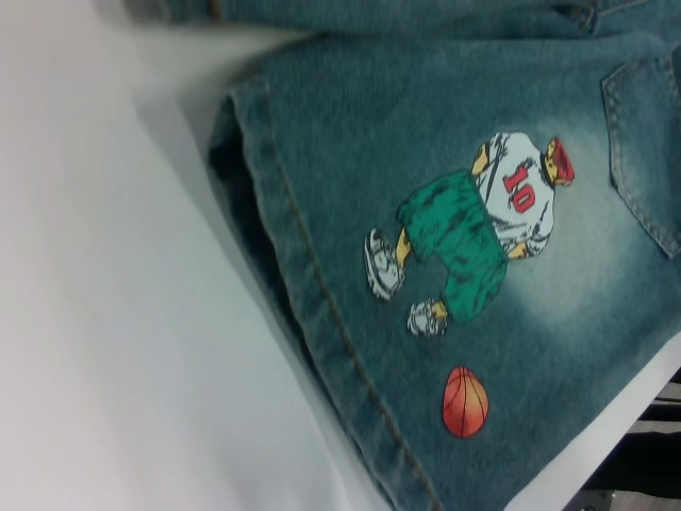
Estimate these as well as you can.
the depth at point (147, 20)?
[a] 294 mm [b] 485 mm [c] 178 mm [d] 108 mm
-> [c]
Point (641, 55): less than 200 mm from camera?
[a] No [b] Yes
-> [a]
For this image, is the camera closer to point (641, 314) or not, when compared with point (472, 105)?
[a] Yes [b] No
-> [b]
